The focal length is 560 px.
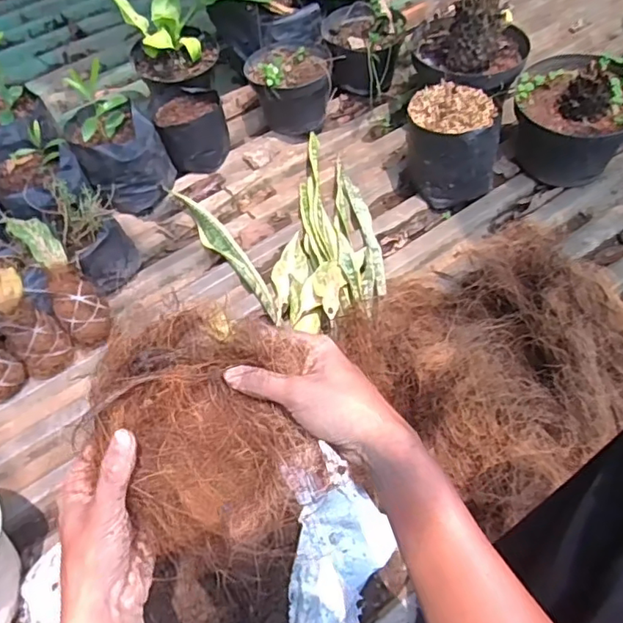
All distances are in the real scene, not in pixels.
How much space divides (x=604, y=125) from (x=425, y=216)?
1.080 feet

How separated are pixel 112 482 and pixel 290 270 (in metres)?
0.62

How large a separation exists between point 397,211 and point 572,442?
0.54 m

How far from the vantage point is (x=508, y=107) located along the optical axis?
1.07m

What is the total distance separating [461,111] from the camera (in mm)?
946

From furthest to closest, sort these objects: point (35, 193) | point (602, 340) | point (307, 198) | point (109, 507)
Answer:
point (307, 198)
point (35, 193)
point (602, 340)
point (109, 507)

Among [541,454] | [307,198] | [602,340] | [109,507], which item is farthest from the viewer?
[307,198]

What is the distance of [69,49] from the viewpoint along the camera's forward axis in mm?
1356

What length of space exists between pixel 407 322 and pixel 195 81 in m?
0.66

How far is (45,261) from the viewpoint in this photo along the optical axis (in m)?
0.86

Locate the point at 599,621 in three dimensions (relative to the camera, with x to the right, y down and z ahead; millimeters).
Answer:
(185, 199, 361)

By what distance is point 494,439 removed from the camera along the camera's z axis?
66.6 centimetres

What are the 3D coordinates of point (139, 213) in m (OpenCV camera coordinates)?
(-0.328, -0.187, 1.072)

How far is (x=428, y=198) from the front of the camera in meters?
1.01

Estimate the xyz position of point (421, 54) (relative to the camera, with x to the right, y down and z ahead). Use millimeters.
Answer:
(216, -503, 1083)

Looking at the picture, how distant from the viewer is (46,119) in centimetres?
101.9

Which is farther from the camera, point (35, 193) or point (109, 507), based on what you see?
point (35, 193)

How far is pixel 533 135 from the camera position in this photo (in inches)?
39.30

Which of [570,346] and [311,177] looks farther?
[311,177]

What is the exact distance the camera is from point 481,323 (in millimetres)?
737

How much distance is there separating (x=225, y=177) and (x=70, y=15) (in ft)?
2.47

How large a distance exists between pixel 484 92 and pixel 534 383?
543 mm

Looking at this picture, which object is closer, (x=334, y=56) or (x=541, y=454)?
(x=541, y=454)
